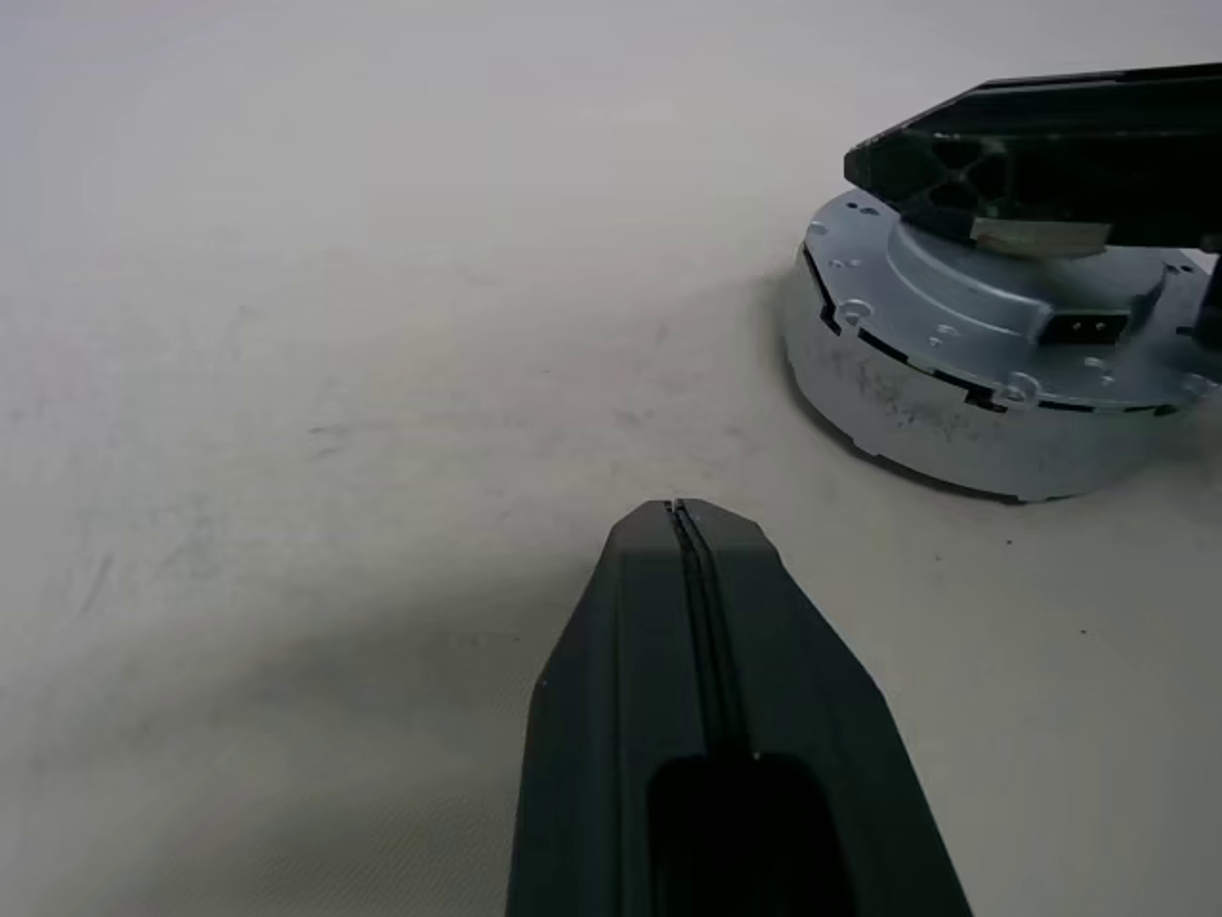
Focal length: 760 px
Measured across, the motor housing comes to 4.9cm.
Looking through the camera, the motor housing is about 14.4cm away.
